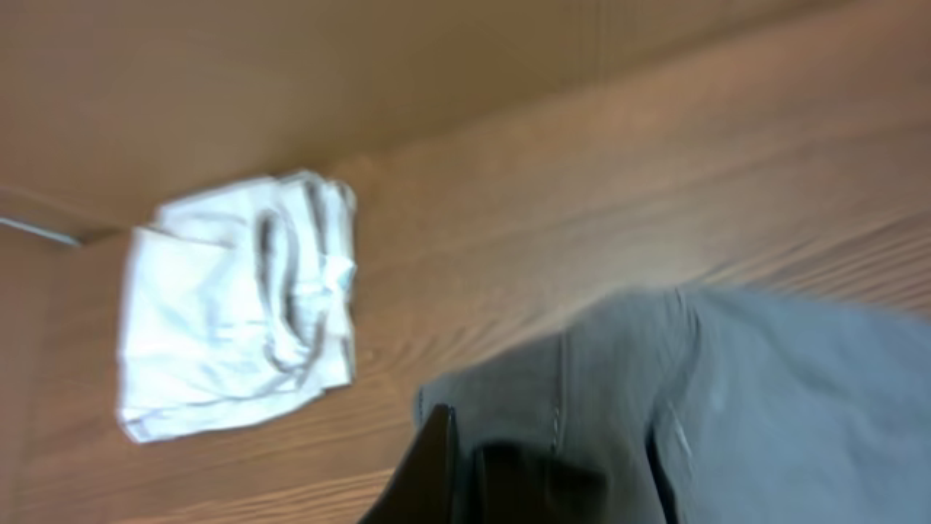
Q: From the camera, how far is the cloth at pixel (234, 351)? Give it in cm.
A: 50.5 cm.
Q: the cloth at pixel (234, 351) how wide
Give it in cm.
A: 26.2 cm.
